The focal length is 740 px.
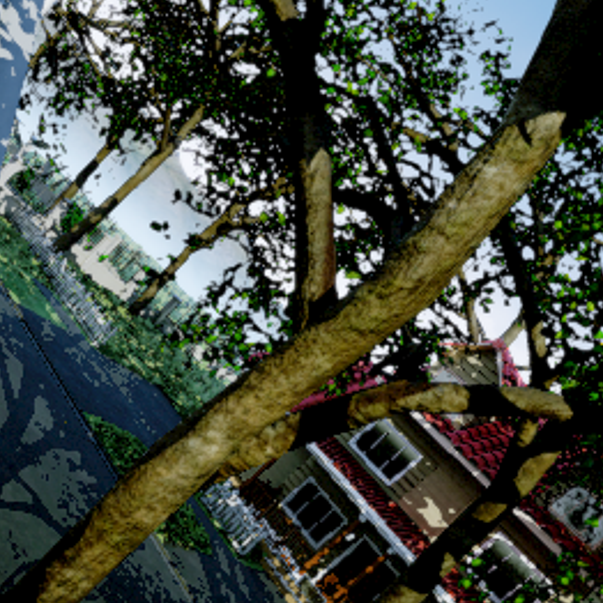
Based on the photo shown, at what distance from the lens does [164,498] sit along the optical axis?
238 inches

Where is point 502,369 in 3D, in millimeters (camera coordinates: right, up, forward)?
(5620, -2150, 23573)

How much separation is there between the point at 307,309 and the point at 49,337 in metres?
17.8

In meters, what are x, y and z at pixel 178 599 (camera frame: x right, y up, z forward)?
(-2.53, -6.20, 14.56)

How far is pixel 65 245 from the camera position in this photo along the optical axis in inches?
1285

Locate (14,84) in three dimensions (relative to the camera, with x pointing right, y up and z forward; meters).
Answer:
(-2.35, 1.78, 5.88)

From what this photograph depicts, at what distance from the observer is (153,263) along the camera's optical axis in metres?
77.0

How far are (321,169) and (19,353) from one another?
1426 cm

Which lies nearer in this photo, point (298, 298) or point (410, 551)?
point (298, 298)

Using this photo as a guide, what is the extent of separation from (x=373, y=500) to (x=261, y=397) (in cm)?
1674

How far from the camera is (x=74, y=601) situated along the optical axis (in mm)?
6215

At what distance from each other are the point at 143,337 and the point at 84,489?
784 inches

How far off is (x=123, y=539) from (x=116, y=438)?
45.3ft

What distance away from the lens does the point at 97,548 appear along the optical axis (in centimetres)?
602

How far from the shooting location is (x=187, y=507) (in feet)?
63.0

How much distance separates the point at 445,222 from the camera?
241 inches

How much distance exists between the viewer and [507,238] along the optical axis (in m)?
15.2

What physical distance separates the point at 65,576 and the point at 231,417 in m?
2.10

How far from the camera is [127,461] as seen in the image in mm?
18662
